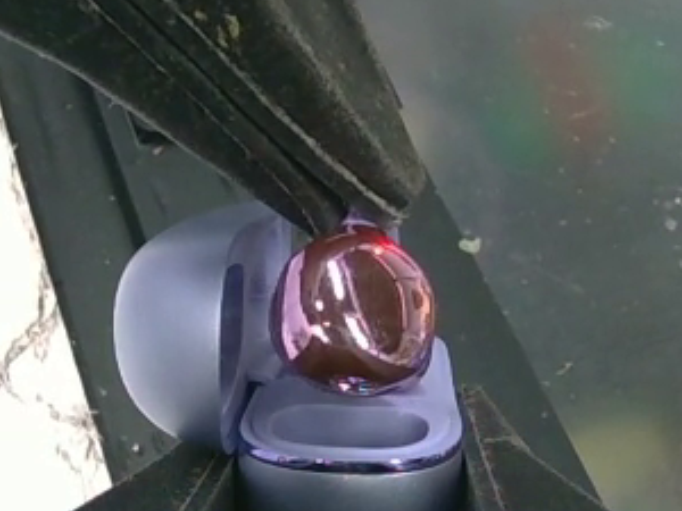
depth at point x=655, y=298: 367 mm.
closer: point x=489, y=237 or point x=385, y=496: Point x=385, y=496.
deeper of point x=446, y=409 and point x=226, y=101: Point x=446, y=409.
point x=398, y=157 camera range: 100 mm.
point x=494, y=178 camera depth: 386 mm.
